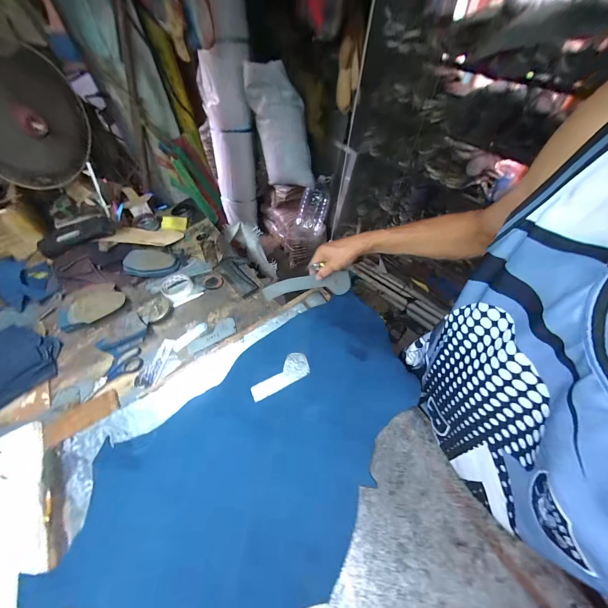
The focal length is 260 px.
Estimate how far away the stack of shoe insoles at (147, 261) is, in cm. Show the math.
Opposite edges: (122, 263), (179, 263)
Real size ≈ 18.3 cm
Size in pixels = 179 - 122 = 57 px
Distance from the camera = focal length · real size / size in pixels = 260 · 18.3 / 57 = 83.5 cm
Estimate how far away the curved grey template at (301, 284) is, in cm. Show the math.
Opposite edges: (262, 293), (351, 282)
Real size ≈ 21.0 cm
Size in pixels = √((351 - 262)² + (293 - 282)²) = 90 px
Distance from the camera = focal length · real size / size in pixels = 260 · 21.0 / 90 = 60.7 cm
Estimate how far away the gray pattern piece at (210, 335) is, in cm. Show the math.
Opposite edges: (187, 350), (235, 322)
Real size ≈ 14.3 cm
Size in pixels = √((235 - 187)² + (350 - 322)²) = 56 px
Distance from the camera = focal length · real size / size in pixels = 260 · 14.3 / 56 = 66.4 cm
